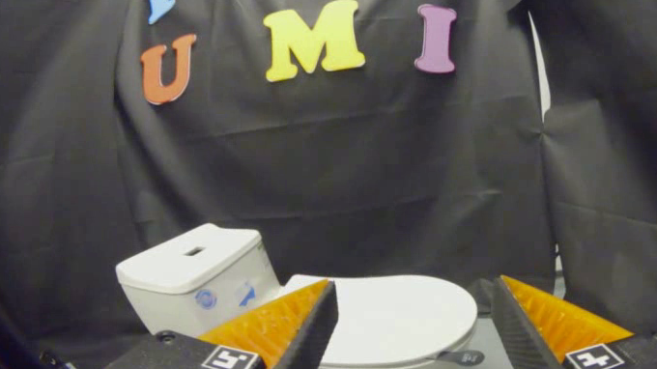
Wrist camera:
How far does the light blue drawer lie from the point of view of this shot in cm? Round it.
not in view

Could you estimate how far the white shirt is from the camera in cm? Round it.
white shirt not visible

Quick sanity check: pixel 421,185 more than 200 cm out from the camera?
no

I want to know how far pixel 171,117 is from the camera. Answer in cm. Round it.
~124 cm

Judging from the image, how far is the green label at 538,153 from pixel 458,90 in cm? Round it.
not in frame

If you measured straight from the tank at 193,271 to pixel 601,69 with a ruler, what would you get in cm? Round it.
~107 cm

